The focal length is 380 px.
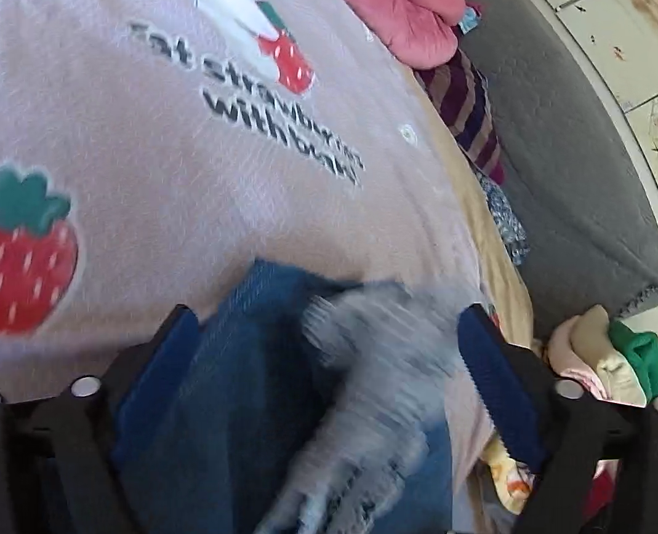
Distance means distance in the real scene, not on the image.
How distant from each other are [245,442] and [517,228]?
4.075 feet

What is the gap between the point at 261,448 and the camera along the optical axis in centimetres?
13.6

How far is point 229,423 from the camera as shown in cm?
13.0

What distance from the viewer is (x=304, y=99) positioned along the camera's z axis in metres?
0.30

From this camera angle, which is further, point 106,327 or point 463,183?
point 463,183

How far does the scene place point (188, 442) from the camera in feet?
0.38

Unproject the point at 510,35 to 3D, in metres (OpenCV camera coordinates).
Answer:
(0.780, -0.946, 1.244)

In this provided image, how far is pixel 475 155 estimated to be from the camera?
1051 mm

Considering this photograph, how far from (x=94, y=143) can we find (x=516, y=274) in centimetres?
121.7

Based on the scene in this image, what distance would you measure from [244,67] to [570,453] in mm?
274

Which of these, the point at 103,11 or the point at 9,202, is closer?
the point at 9,202

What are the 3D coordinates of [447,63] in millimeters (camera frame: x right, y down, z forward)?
(382, -632, 1033)

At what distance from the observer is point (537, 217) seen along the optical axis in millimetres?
1202

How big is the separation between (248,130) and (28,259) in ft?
0.52

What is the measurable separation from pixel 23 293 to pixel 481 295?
22.15 inches

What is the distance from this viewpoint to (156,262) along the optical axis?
0.482 ft

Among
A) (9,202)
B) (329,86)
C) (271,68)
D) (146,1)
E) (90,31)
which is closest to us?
(9,202)

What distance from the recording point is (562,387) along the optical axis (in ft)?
0.24

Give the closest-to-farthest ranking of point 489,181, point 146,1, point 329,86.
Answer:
point 146,1, point 329,86, point 489,181

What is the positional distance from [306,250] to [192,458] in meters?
0.15

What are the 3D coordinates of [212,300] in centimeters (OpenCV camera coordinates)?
(-5.2, 1.6, 16.5)

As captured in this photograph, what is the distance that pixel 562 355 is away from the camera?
89.7cm

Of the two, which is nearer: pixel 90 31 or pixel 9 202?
pixel 9 202
